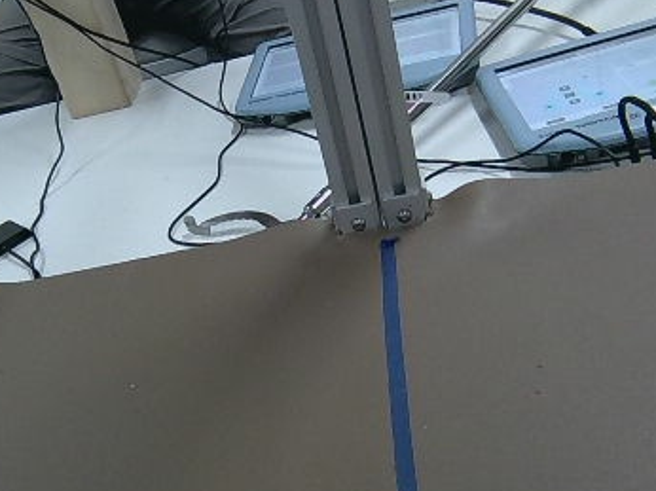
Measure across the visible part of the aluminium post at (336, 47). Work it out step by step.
Real span ≈ 6.1 cm
Endpoints: (297, 55), (392, 37)
Span in pixels = sqrt((392 - 297)^2 + (55 - 37)^2) = 97 px
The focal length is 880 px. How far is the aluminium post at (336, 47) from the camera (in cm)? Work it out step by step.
Distance from the camera = focal length * real span / span in pixels = 880 * 6.1 / 97 = 55.3 cm
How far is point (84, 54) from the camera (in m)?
1.201
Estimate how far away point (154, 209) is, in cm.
98.2
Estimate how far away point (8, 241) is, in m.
0.995
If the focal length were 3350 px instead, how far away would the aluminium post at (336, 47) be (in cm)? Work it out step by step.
Distance from the camera = focal length * real span / span in pixels = 3350 * 6.1 / 97 = 210.7 cm
